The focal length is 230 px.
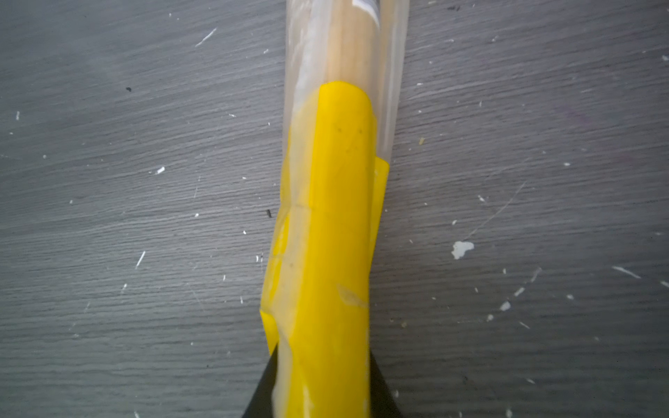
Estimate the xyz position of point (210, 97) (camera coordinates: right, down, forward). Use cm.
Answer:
(-8.2, -8.0, 17.6)

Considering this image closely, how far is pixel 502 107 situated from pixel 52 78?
0.371 metres

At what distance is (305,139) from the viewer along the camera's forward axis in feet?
0.253

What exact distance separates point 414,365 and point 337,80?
0.115 m

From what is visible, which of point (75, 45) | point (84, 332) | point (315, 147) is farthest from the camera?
point (75, 45)

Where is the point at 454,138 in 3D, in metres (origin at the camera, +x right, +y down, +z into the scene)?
(0.076, -0.038, 0.132)

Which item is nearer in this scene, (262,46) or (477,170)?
(477,170)

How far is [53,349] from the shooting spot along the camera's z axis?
5.44 inches

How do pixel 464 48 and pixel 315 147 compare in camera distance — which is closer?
pixel 315 147

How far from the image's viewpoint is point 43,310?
147 millimetres

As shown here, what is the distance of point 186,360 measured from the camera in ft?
0.403

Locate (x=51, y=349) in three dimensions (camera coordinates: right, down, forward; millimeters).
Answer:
(-160, 77, 138)

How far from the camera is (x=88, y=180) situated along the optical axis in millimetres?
173

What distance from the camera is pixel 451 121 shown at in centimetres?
13.5

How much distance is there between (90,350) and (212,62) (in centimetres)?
19.9

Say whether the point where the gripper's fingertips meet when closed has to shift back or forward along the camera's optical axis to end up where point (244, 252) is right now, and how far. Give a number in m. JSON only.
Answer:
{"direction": "forward", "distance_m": 0.040}

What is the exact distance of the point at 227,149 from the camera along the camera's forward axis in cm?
15.9

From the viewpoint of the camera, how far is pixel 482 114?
133 mm

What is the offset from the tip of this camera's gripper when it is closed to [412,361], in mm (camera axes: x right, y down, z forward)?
(42, 12, 10)

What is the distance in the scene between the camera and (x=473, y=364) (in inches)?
3.98

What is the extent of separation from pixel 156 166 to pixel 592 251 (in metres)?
0.250

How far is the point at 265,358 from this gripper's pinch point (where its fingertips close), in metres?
0.039

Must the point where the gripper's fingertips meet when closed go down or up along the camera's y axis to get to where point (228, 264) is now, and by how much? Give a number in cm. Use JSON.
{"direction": "up", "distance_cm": 2.2}

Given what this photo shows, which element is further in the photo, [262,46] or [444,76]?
[262,46]

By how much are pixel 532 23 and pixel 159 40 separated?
28.3 cm

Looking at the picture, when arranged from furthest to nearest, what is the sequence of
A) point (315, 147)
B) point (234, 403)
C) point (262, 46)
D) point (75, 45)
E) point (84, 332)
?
point (75, 45)
point (262, 46)
point (84, 332)
point (234, 403)
point (315, 147)

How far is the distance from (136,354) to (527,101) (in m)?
0.254
